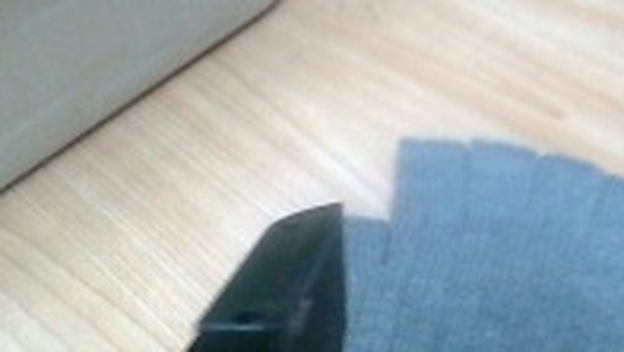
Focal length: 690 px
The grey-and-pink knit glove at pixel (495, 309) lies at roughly 19.0 cm from the camera.
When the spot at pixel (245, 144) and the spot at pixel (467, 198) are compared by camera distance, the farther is the spot at pixel (245, 144).
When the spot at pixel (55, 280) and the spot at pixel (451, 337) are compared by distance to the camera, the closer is the spot at pixel (451, 337).
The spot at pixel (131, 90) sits 27.4 cm from the camera.
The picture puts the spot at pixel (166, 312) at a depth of 21.9 cm.
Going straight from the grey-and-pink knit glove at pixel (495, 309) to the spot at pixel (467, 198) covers 4.3 cm.
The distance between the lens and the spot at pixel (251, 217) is 23.8 cm.
